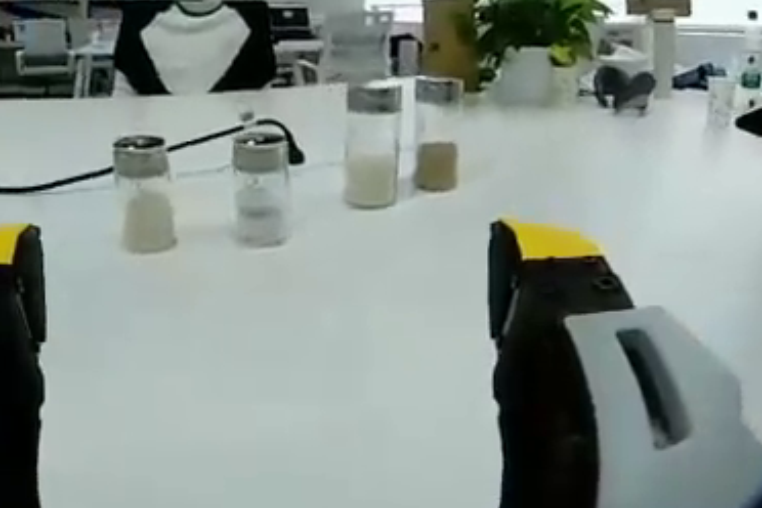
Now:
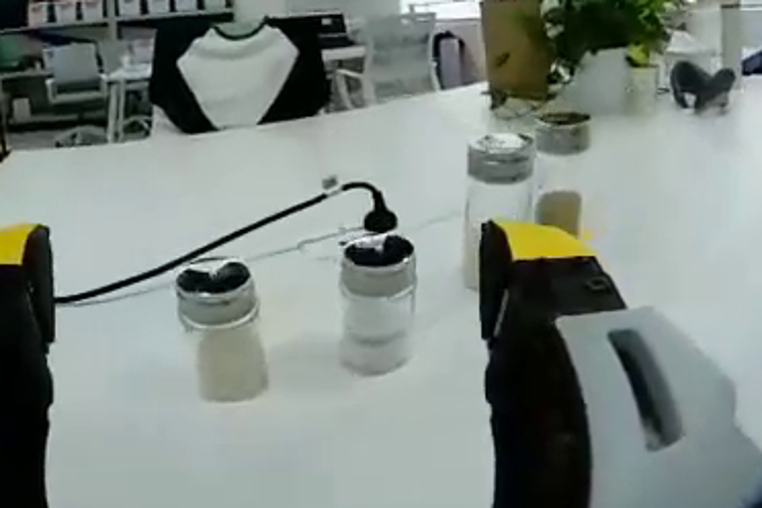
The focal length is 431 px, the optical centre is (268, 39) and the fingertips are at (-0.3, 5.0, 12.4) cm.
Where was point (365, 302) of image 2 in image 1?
[248, 182]
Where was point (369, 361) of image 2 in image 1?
[251, 232]
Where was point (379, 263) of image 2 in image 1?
[259, 145]
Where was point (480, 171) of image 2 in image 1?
[356, 104]
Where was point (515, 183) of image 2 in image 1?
[383, 114]
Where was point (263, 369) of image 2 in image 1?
[173, 234]
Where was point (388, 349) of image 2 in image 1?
[266, 224]
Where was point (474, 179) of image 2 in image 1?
[352, 112]
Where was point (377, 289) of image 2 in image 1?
[256, 168]
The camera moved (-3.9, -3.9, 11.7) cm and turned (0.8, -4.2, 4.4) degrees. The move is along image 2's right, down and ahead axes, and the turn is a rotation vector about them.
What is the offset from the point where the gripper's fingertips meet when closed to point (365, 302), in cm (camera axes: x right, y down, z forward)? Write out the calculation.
Match in image 1: (248, 182)
Lens distortion: too large to triangulate
Estimated depth ≈ 21.0 cm
Right of the camera ≈ 5.6 cm
Down from the camera ≈ 15.1 cm
Offset = (right, down, depth) - fingertips = (5.6, 15.1, 21.0) - (-0.3, 5.0, 12.4) = (5.9, 10.1, 8.6) cm
Between the fingers? no
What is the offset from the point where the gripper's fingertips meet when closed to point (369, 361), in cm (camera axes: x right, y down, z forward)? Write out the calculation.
Match in image 1: (251, 232)
Lens distortion: too large to triangulate
Estimated depth ≈ 21.0 cm
Right of the camera ≈ 6.4 cm
Down from the camera ≈ 20.3 cm
Offset = (right, down, depth) - fingertips = (6.4, 20.3, 21.0) - (-0.3, 5.0, 12.4) = (6.7, 15.3, 8.6) cm
Between the fingers? no
